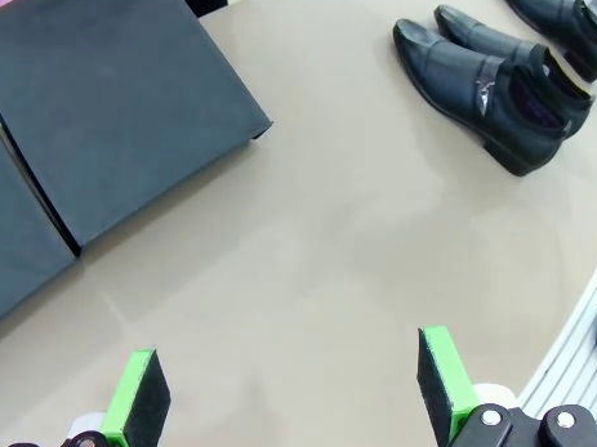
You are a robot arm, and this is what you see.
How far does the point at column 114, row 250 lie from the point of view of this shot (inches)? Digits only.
16.7
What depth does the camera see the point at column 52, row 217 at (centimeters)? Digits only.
36.4
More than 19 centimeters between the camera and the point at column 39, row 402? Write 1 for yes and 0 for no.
1
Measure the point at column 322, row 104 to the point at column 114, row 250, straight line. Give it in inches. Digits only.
11.5
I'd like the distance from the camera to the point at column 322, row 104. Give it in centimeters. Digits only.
54.5
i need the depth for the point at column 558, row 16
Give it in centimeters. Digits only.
67.8
